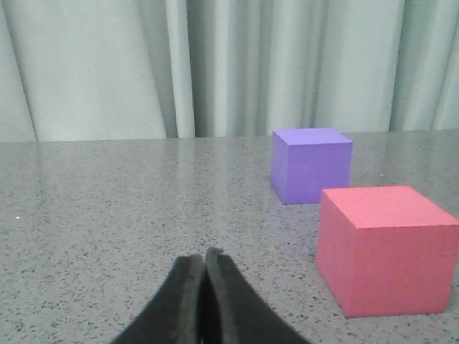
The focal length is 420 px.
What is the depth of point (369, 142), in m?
0.604
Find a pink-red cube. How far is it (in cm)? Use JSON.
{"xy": [388, 243], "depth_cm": 23.1}
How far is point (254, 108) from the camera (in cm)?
66.7
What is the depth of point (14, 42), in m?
0.596
